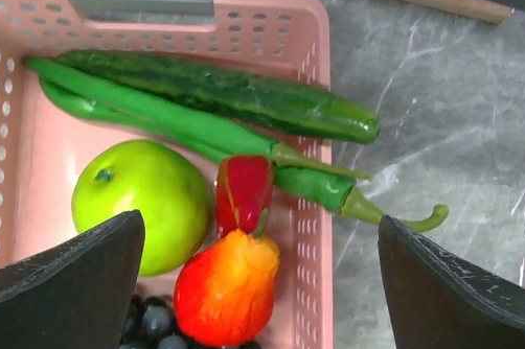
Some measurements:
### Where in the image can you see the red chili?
(245, 191)

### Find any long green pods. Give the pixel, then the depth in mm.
(183, 121), 252 mm

